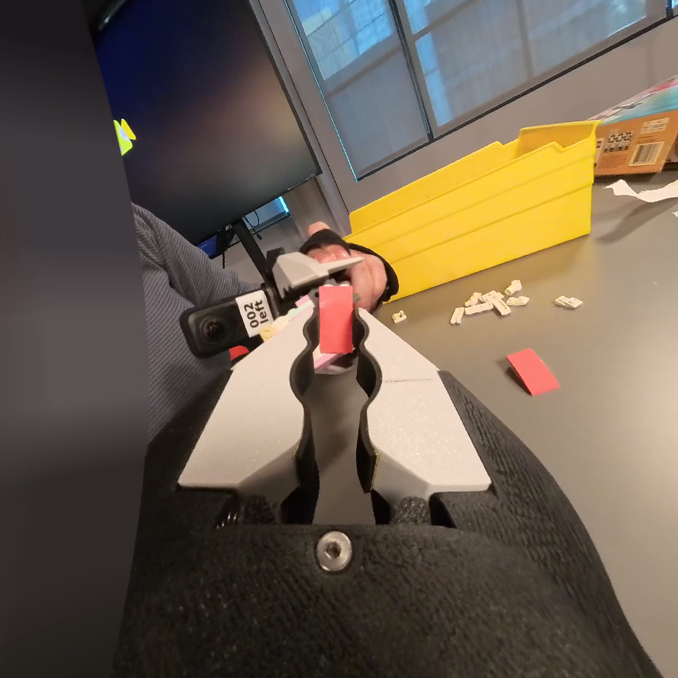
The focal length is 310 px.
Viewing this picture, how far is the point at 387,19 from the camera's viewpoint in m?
2.281

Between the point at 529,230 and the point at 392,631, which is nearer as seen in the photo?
the point at 392,631

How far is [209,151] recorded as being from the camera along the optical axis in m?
1.547

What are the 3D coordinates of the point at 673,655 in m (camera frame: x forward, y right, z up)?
(0.094, 0.101, -0.096)

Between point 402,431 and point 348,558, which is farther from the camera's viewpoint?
point 402,431

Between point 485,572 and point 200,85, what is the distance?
76.14 inches

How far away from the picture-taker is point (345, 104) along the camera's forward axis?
259.6 centimetres

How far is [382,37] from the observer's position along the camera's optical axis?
7.671 feet

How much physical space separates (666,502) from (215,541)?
0.557 ft

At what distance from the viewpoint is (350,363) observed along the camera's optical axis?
168 millimetres

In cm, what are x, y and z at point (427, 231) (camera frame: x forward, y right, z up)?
(33.7, 9.7, 11.9)

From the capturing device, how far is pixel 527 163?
28.7 centimetres

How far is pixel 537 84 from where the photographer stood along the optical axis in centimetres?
231.2

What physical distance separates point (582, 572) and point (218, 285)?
0.452 meters

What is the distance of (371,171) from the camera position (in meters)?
2.796

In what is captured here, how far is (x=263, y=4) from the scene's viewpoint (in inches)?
91.80

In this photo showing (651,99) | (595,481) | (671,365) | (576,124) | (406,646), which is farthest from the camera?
(651,99)

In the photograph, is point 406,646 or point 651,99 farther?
point 651,99

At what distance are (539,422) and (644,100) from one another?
0.526 metres

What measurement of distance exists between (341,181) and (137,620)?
3215 mm

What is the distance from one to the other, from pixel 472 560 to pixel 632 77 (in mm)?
3466

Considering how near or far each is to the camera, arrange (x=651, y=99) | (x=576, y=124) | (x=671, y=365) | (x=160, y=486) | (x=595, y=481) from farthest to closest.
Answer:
(x=651, y=99)
(x=576, y=124)
(x=671, y=365)
(x=595, y=481)
(x=160, y=486)

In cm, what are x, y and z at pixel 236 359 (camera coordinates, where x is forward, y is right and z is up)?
(47.6, -16.1, -3.2)
